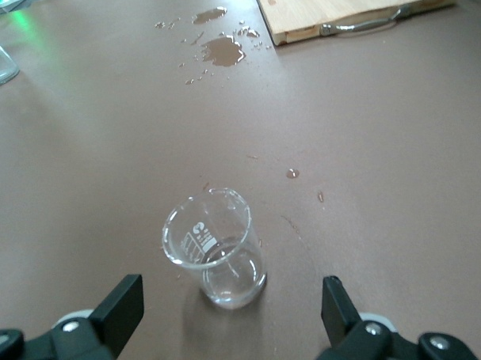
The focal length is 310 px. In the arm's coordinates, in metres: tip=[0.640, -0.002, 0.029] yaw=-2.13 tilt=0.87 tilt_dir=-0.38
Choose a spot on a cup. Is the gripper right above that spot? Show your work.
Cup: at (218, 250)
Where the gripper would land: (249, 302)
Gap right in the image ≈ -0.021 m
Gap up in the image ≈ 0.035 m
Image right, in the arm's axes = (cos(yaw), sin(yaw)) = (cos(-2.13), sin(-2.13)) = (-0.531, -0.848)
Image up, in the arm's axes = (-sin(yaw), cos(yaw)) = (0.848, -0.531)
Move = gap right × image right + gap up × image up = -0.021 × (-0.531, -0.848) + 0.035 × (0.848, -0.531) = (0.041, -0.001) m
Target = tip + move = (0.640, -0.002) + (0.041, -0.001) = (0.681, -0.003) m
Distance to move = √(0.041² + (-0.001)²) = 0.041 m
Lined up (within 0.02 m)? 0.041 ≥ 0.02, so no
